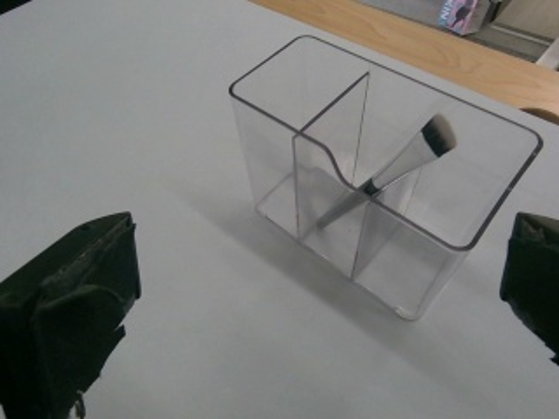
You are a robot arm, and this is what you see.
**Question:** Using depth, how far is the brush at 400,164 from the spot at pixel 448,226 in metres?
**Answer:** 0.116 m

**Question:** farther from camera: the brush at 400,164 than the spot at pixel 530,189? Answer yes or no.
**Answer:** no

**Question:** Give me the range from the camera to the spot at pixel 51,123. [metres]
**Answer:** 0.331 m

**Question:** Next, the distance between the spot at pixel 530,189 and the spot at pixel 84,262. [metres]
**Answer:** 0.282 m

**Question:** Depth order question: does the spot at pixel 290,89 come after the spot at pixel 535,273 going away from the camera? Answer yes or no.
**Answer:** yes

